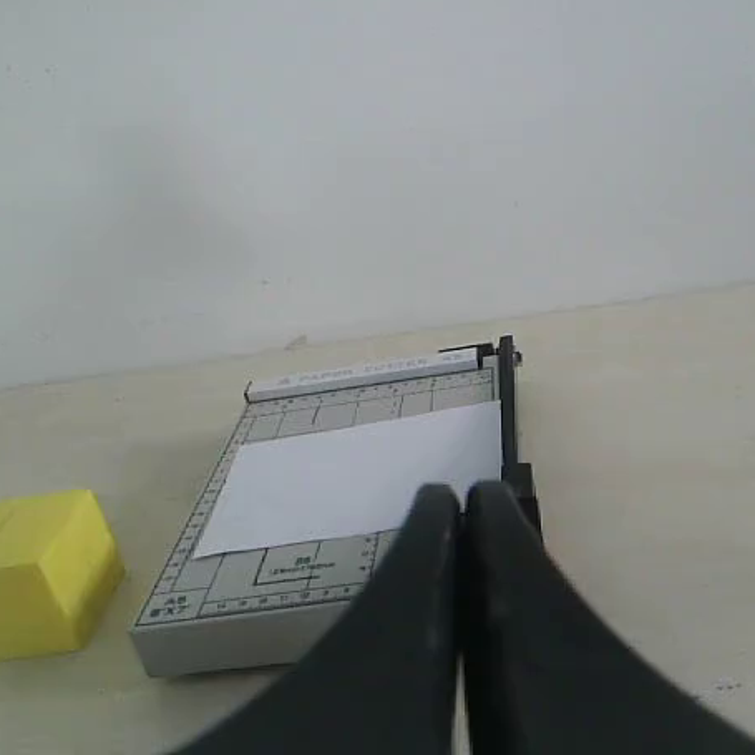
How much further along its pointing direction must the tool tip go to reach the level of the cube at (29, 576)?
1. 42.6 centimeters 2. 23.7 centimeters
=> 2
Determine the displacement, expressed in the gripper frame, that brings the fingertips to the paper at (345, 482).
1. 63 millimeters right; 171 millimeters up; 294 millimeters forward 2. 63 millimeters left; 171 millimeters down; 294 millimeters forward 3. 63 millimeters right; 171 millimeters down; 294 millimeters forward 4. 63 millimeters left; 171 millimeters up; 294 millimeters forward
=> 2
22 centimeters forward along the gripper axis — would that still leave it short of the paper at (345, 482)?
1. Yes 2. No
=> 1
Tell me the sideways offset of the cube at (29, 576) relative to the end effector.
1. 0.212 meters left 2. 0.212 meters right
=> 1
